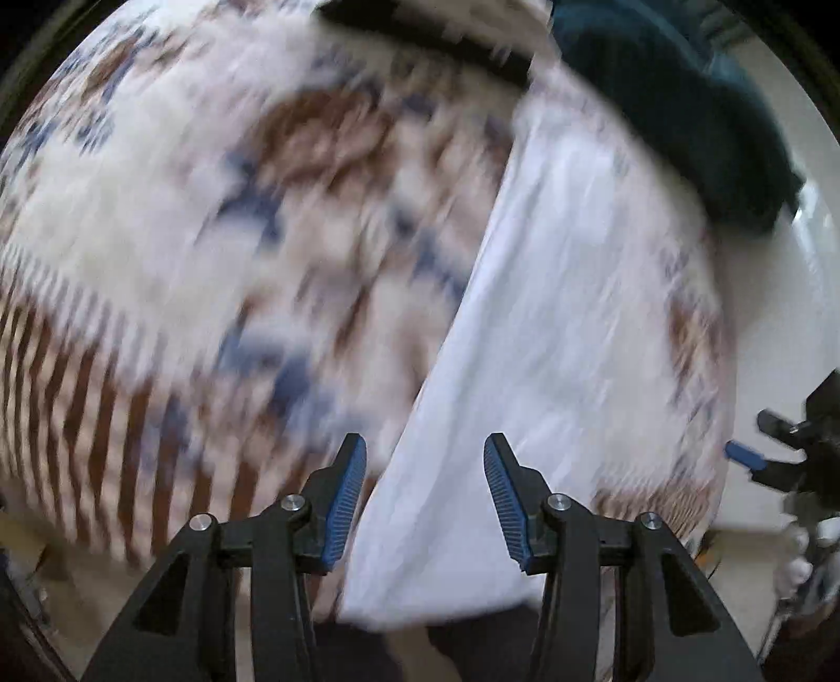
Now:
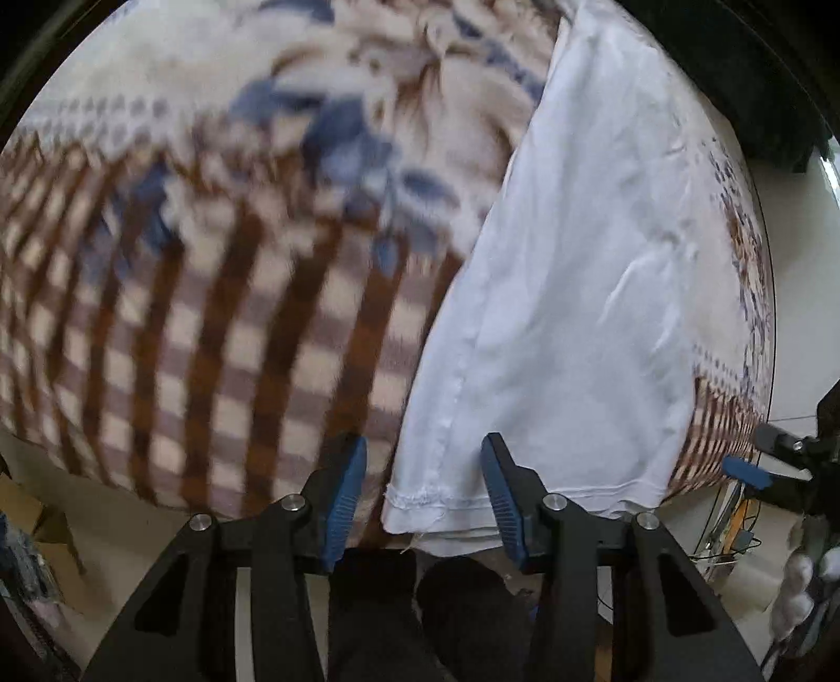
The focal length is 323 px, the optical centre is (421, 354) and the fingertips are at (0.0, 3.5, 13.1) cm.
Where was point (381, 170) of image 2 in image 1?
[328, 415]
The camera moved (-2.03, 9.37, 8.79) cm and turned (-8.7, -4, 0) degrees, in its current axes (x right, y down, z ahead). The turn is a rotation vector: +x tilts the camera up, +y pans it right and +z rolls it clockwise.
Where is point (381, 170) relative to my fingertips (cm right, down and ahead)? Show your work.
In image 1: (328, 415)
Lens distortion: too large to triangulate
Depth by eye: about 12.1 cm
Right of the camera: about -1.7 cm
Down from the camera: about -7.9 cm
From the fingertips = (right, down, depth) - fingertips = (-1.7, -7.9, 12.1) - (0.0, 3.5, 13.1) = (-1.7, -11.4, -1.0) cm
Between the fingers? no
